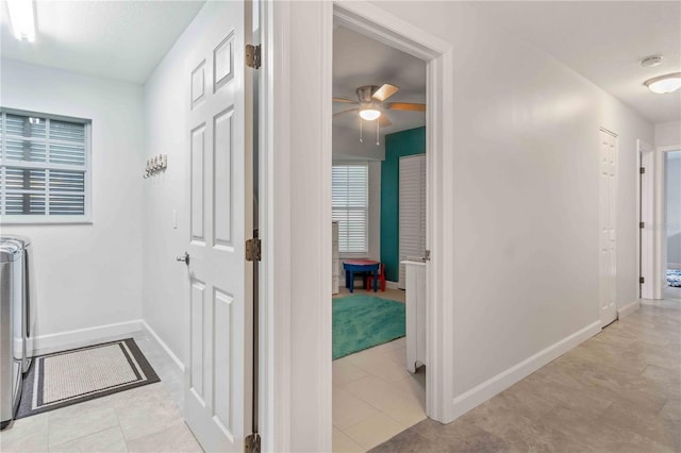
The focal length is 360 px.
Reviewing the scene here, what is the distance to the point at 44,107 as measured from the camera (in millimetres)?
3225

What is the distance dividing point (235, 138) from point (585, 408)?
8.44ft

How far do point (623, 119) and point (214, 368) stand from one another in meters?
5.02

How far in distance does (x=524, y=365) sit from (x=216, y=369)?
220 centimetres

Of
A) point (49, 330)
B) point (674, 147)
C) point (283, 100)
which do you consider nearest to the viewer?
point (283, 100)

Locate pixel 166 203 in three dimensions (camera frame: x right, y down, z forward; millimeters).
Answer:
(-1429, -188, 2941)

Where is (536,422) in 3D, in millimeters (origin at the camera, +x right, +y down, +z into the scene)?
(1133, 1133, 2066)

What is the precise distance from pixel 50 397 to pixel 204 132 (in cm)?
206

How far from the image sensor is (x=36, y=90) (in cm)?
319

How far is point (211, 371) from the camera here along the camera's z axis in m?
1.77

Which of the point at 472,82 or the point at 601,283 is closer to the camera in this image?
the point at 472,82

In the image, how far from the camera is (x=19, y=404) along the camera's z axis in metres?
2.25

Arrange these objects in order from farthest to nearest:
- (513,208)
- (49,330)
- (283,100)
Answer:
(49,330), (513,208), (283,100)

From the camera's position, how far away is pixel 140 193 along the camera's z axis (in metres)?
3.68

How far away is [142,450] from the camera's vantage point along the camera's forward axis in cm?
183

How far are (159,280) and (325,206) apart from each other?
2303 millimetres

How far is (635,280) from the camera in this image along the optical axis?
15.3ft

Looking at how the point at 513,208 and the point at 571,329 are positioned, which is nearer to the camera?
the point at 513,208

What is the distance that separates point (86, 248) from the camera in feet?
11.3

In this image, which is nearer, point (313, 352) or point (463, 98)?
point (313, 352)

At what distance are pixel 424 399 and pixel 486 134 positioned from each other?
1782mm

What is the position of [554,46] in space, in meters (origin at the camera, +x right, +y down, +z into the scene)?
(1.67, -1.41, 2.79)

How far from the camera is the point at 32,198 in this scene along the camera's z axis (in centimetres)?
325
